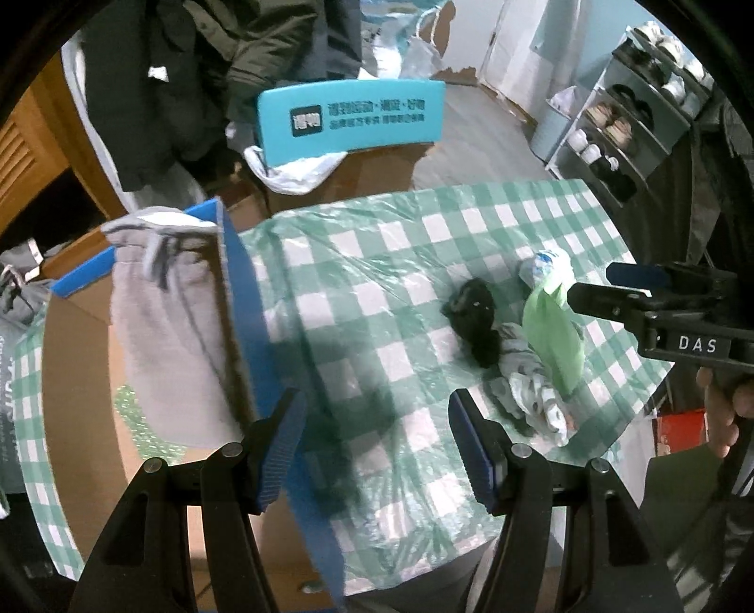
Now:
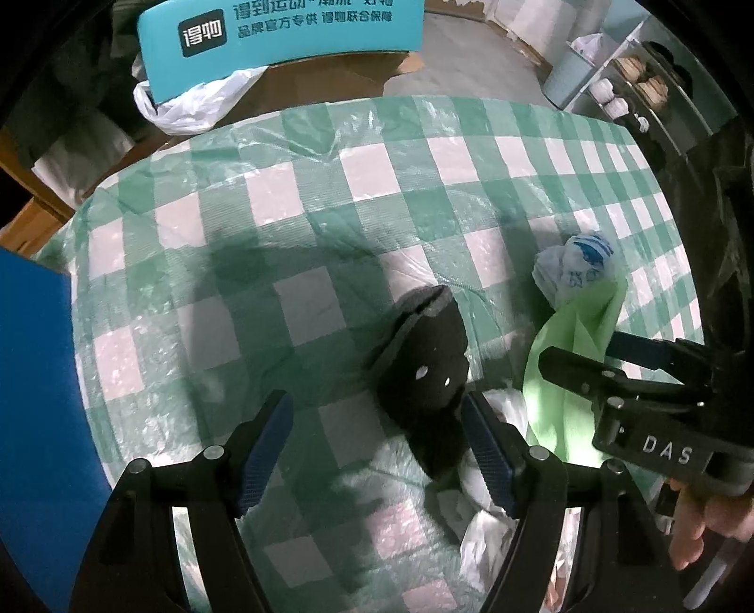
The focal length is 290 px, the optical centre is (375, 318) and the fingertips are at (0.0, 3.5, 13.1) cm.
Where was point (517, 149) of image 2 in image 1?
[506, 211]
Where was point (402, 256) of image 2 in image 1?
[456, 268]
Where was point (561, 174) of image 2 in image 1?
[533, 221]
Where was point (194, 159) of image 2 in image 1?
[350, 213]
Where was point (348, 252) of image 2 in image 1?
[432, 264]
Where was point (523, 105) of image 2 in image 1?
[509, 184]
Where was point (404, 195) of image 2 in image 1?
[454, 239]
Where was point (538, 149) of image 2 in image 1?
[519, 209]
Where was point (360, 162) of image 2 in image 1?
[432, 223]
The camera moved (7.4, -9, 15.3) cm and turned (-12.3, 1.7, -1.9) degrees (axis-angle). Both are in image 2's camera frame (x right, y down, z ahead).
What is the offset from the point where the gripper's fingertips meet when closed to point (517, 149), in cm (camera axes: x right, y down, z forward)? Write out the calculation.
In image 1: (506, 211)
Lens distortion: too large to triangulate
Depth by eye ≈ 17.8 cm
Right of the camera ≈ 11.1 cm
Down from the camera ≈ -13.2 cm
From the fingertips = (right, down, depth) − fingertips = (11.1, -13.2, 17.8) − (0.0, 3.5, 13.1) = (11.1, -16.7, 4.7) cm
Between the fingers? no
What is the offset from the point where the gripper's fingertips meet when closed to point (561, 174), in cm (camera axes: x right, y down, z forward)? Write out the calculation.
In image 1: (533, 221)
Lens distortion: too large to triangulate
Depth by eye ≈ 18.8 cm
Right of the camera ≈ 16.0 cm
Down from the camera ≈ -12.3 cm
From the fingertips = (right, down, depth) − fingertips = (16.0, -12.3, 18.8) − (0.0, 3.5, 13.1) = (16.0, -15.8, 5.7) cm
Between the fingers? no
